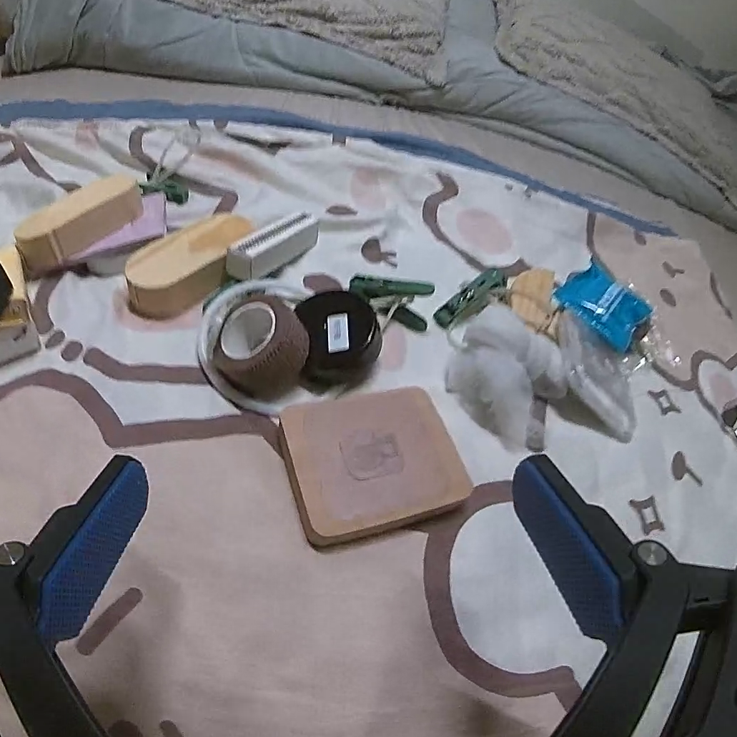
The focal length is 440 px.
**Question:** What's smaller in real life, the square wooden coaster seen at 372,462 or the brown bandage roll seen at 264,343?
**Answer:** The brown bandage roll.

**Question:** Which horizontal direction in the frame leads the brown bandage roll to the blue packet?
**Answer:** Right.

**Question:** Going by the photo, to move the blue packet to where the square wooden coaster seen at 372,462 is, would you go right or left?
**Answer:** Left.

**Question:** Should the blue packet go down or up in the frame in order to reach the square wooden coaster seen at 372,462?
**Answer:** Down.

**Question:** The square wooden coaster seen at 372,462 stays put while the blue packet is moved to it. Is that move closer to the camera or farther from the camera?
**Answer:** Closer.

**Question:** To be placed on the brown bandage roll, does the square wooden coaster seen at 372,462 have to go down or up in the frame?
**Answer:** Up.

